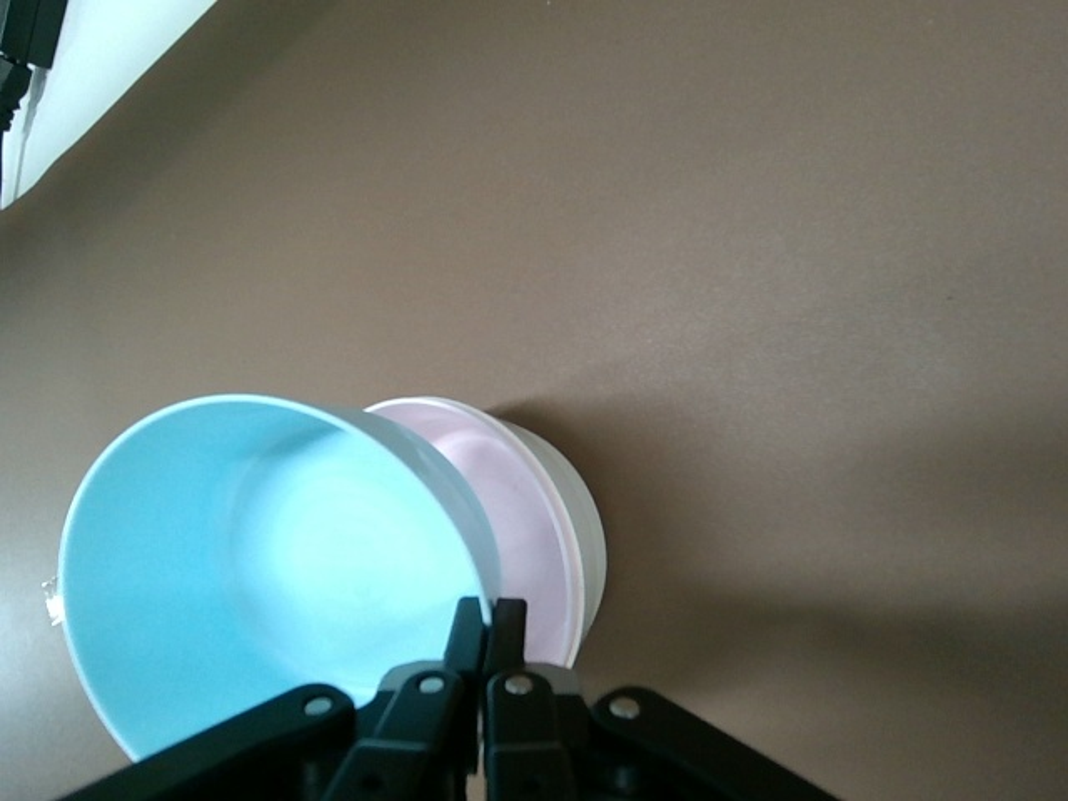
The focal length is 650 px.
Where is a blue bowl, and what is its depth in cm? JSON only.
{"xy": [251, 569], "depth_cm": 20.0}
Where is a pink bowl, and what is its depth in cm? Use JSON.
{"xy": [526, 519], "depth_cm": 22.7}
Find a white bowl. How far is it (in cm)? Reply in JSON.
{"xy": [588, 526], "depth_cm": 22.4}
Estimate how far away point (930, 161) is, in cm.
19.1
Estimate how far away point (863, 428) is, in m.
0.201
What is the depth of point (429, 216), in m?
0.283
